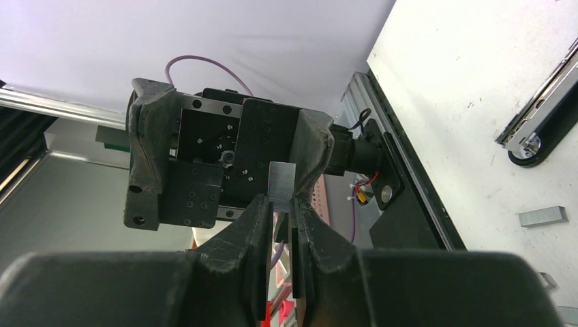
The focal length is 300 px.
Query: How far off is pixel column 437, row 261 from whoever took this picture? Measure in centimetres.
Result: About 3.3 centimetres from the camera.
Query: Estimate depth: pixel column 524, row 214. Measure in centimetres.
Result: 28.1 centimetres, roughly.
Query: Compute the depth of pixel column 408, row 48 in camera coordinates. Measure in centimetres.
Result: Close to 54.7 centimetres.
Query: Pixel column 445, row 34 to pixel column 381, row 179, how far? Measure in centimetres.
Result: Straight line: 25.5 centimetres.
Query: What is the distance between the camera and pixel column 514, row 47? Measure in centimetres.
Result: Around 33.4 centimetres.
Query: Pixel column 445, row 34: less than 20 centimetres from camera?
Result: No
